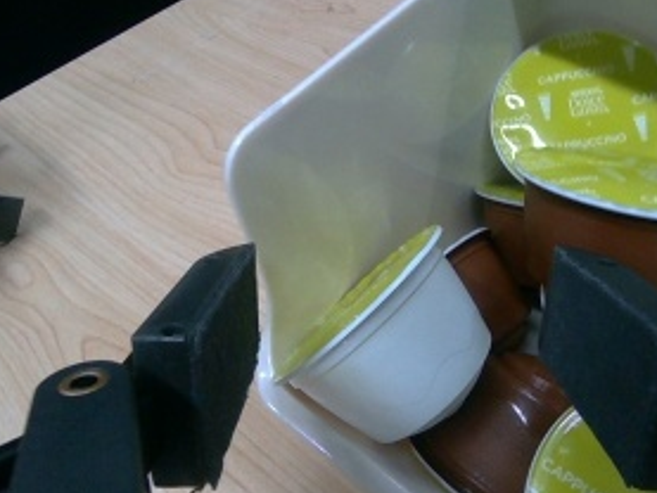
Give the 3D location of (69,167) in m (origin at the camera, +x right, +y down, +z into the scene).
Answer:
(-0.153, -0.047, 0.314)

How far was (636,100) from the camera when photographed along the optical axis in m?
0.149

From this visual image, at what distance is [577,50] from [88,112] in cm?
31.0

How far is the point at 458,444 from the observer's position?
0.115 metres

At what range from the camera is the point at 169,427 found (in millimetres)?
70

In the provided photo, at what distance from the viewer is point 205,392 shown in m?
0.069

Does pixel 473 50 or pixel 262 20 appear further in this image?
pixel 262 20

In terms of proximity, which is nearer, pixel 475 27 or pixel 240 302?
pixel 240 302

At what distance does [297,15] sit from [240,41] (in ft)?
0.163

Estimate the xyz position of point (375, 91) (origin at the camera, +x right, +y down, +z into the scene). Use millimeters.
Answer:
(12, -37, 124)

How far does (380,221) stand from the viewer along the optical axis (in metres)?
0.147

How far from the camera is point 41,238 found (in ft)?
0.901

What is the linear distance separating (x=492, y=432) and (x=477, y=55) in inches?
4.09

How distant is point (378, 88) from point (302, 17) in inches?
11.74

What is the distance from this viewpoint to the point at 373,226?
0.145 m

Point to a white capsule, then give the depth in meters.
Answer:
[390,342], 0.102 meters

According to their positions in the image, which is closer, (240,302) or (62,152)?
(240,302)

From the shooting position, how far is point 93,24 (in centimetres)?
58.0
